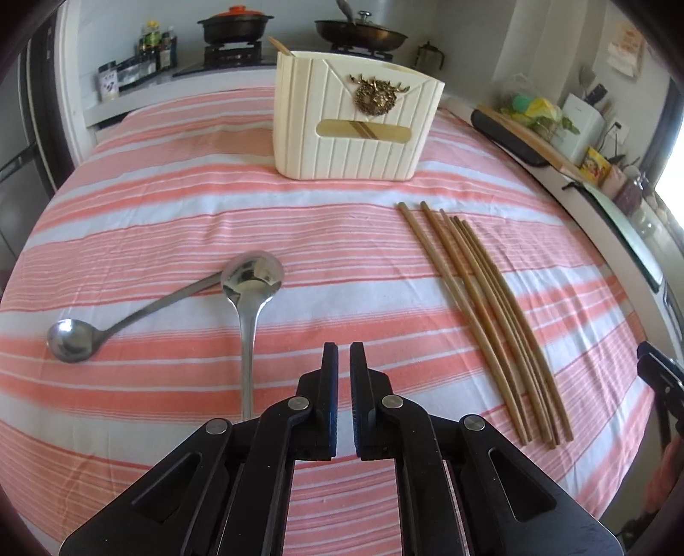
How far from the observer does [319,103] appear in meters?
0.19

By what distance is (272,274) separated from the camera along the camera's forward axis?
17.2 cm

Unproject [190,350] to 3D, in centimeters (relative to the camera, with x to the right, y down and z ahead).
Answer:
(-8.8, 4.0, 13.4)

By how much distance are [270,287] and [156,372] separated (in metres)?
0.09

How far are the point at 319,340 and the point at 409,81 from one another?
23.3 cm

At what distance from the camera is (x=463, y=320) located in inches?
7.02

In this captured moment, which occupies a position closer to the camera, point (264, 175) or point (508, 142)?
point (264, 175)

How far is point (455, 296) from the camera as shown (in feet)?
0.62

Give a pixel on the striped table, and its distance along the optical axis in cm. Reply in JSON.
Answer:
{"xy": [170, 180], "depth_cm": 22.4}

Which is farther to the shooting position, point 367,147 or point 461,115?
point 461,115

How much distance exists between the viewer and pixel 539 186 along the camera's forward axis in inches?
16.28

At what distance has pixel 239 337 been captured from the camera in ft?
0.48

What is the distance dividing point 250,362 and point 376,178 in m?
0.23

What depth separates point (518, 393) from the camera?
14.3cm

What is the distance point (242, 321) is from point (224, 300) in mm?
22

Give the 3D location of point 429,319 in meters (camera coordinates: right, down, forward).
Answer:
(0.062, 0.025, 0.174)

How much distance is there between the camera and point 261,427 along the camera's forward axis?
0.06 m

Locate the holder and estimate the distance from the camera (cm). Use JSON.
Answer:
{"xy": [357, 117], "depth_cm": 20.8}

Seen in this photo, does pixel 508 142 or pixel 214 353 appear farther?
pixel 508 142
